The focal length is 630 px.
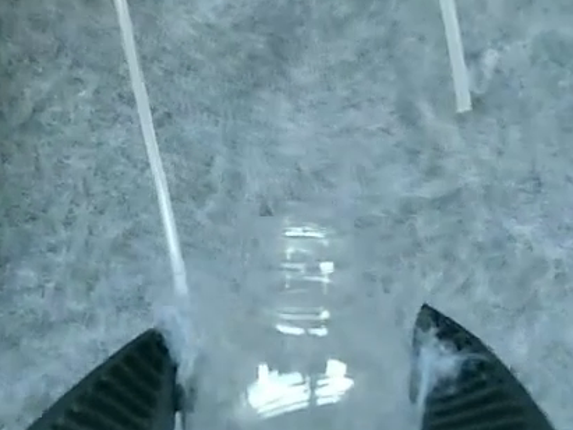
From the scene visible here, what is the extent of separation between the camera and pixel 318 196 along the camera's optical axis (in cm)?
17.5

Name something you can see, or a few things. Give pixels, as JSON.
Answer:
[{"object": "uncapped clear bottle", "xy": [301, 302]}]

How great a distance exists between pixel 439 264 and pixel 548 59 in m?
0.06

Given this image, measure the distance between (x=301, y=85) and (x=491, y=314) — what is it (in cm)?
8.1

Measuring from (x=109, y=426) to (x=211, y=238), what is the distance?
0.283 feet

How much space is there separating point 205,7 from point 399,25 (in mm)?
53

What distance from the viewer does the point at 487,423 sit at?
0.318ft

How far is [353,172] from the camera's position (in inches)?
6.88

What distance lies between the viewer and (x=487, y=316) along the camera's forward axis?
175 mm

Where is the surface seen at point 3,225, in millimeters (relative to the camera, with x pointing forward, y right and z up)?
(179, -83, -3)

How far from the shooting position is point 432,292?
0.574 ft

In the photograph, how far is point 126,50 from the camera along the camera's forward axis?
17.6cm

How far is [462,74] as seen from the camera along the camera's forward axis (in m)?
0.17

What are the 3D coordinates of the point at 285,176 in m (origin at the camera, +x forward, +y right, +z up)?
(0.175, 0.000, 0.011)

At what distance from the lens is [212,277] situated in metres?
0.18
